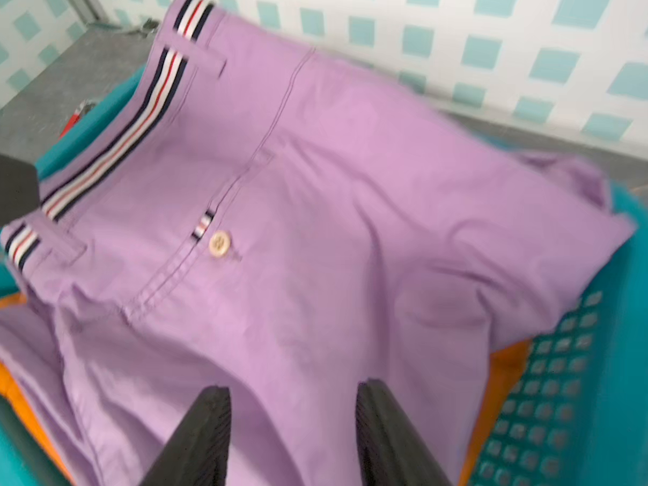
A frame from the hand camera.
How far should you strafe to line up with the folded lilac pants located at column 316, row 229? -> 1.1 centimeters to the right
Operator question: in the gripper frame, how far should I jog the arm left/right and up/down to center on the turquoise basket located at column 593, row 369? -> 12.5 centimeters to the right, then 3.5 centimeters down
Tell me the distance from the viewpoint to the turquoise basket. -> Roughly 15.1 centimeters
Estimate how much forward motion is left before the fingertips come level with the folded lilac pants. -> Roughly 12.2 centimeters
